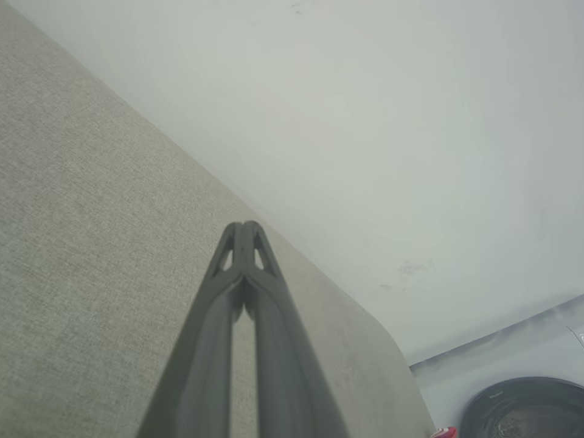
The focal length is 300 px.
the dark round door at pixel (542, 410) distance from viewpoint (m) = 0.985
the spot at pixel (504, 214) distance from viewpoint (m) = 0.807
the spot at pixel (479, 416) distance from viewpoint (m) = 1.055
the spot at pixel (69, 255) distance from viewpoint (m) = 0.179
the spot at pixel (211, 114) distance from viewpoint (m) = 0.584
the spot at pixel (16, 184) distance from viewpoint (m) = 0.173
